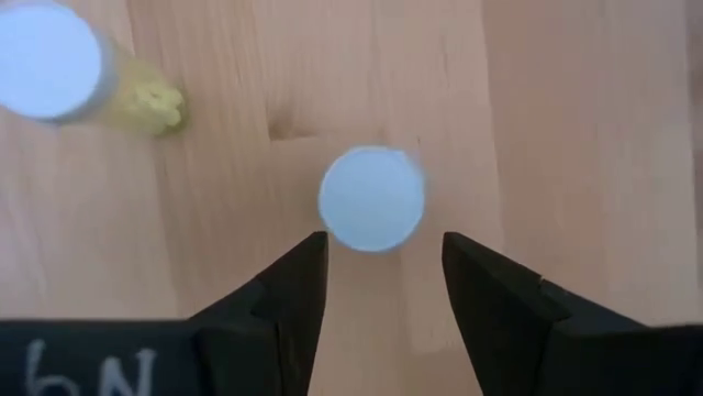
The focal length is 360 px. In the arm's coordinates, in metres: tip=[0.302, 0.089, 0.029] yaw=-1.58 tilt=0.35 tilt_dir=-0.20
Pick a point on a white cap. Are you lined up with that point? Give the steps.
White cap: pixel (371, 188)
Spot straight below the gripper: (371, 244)
Gap right in the picture ≈ -0.008 m
Gap up in the picture ≈ 0.022 m
Picture right, in the arm's axes = (cos(yaw), sin(yaw)) = (cos(-1.58), sin(-1.58)) = (-0.009, -1.000)
Picture up, in the arm's axes = (-sin(yaw), cos(yaw)) = (1.000, -0.009)
Move = gap right × picture right + gap up × picture up = -0.008 × (-0.009, -1.000) + 0.022 × (1.000, -0.009) = (0.022, 0.008) m
Target = tip + move = (0.302, 0.089) + (0.022, 0.008) = (0.324, 0.097) m
Length of the move = √(0.022² + 0.008²) = 0.023 m
Lined up (within 0.02 m)? 0.023 ≥ 0.02, so no
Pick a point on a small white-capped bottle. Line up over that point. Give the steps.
Small white-capped bottle: pixel (74, 80)
Spot straight below the gripper: (371, 244)
Gap right in the picture ≈ -0.072 m
Gap up in the picture ≈ 0.044 m
Picture right, in the arm's axes = (cos(yaw), sin(yaw)) = (cos(-1.58), sin(-1.58)) = (-0.009, -1.000)
Picture up, in the arm's axes = (-sin(yaw), cos(yaw)) = (1.000, -0.009)
Move = gap right × picture right + gap up × picture up = -0.072 × (-0.009, -1.000) + 0.044 × (1.000, -0.009) = (0.045, 0.072) m
Target = tip + move = (0.302, 0.089) + (0.045, 0.072) = (0.347, 0.161) m
Length of the move = √(0.045² + 0.072²) = 0.085 m
Lined up to begin with (within 0.02 m)? 0.085 ≥ 0.02, so no
